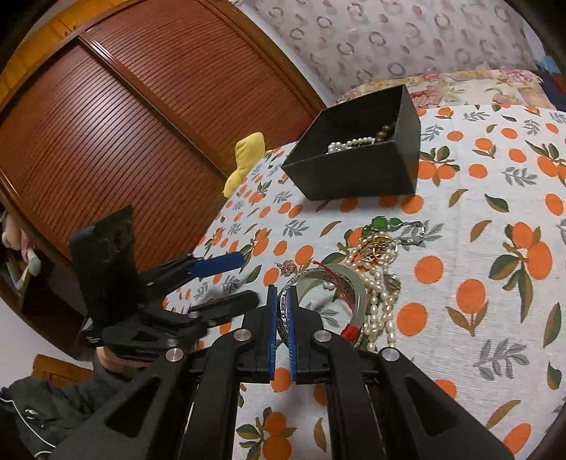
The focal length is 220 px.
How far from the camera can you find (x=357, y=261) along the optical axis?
0.528 ft

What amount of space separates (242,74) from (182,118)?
425mm

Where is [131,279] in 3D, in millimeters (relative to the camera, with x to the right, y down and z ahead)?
(-143, 39, 169)

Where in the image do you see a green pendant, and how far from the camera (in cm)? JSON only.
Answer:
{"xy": [380, 224], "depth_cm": 16.3}

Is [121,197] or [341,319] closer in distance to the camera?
[341,319]

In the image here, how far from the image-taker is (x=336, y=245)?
19.0cm

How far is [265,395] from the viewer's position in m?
0.141

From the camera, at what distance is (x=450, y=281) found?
0.347ft

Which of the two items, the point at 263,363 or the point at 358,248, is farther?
the point at 358,248

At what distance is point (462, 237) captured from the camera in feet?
0.369

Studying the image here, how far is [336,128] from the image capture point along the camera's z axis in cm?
27.2

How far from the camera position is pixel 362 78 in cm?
153.5

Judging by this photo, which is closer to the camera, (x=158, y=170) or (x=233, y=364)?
(x=233, y=364)

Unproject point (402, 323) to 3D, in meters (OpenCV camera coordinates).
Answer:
(0.076, 0.053, 0.114)

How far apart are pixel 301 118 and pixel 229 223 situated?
3.454 ft

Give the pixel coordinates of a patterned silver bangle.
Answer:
(320,274)

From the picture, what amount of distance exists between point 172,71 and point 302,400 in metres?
1.136

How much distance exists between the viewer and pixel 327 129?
0.884 ft

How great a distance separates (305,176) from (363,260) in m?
0.107

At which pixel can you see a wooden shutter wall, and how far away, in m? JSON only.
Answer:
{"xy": [123, 123], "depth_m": 0.621}
